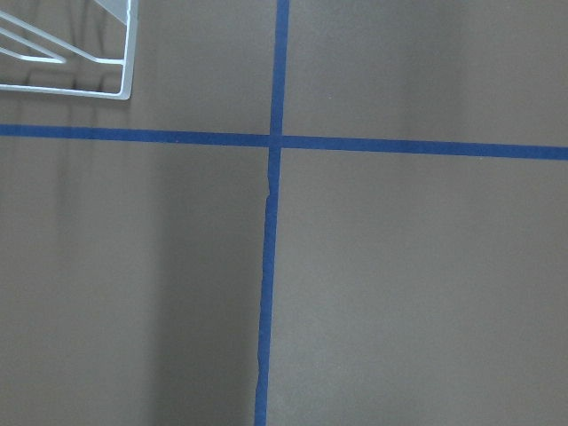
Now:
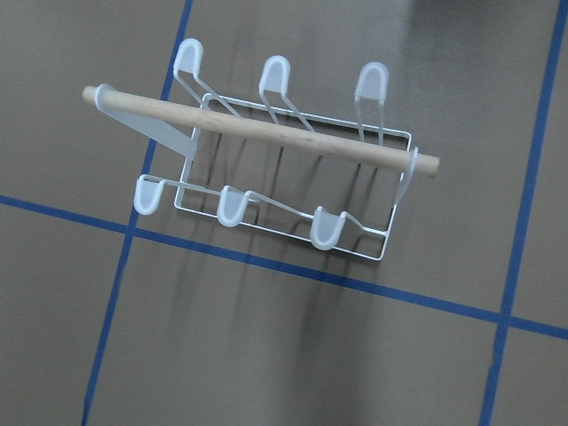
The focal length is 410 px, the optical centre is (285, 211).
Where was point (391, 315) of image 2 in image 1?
[153, 162]
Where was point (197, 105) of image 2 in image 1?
out of view
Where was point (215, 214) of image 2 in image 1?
out of view
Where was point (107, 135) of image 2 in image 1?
out of view
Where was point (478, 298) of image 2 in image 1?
[245, 122]
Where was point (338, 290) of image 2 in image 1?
[89, 145]
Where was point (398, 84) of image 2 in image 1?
out of view
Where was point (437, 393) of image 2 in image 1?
[215, 240]
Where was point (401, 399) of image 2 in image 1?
[178, 255]
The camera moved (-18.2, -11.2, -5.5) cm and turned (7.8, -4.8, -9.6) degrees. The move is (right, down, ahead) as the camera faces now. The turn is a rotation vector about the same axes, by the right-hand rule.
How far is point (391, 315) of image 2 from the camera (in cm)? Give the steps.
Same point in image 1: (153, 162)
Lens distortion: small
Without the rotation = (153, 162) rotated by (-7.8, 4.8, 9.6) degrees = (196, 200)
Disparity in x = 196 - 391 = -195 px
Pixels from centre = 196 - 285 = -89 px
Depth = (focal length · move right - pixels from centre · move ahead) / disparity = (410 · (-18.2) - (-89) · (-5.5)) / (-195) = (-7462 - 489.5) / (-195) = -7951.5 / (-195) = 40.8 cm
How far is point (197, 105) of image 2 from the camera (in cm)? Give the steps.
Same point in image 1: out of view, so can't triangulate
Estimated depth ≈ 46.8 cm
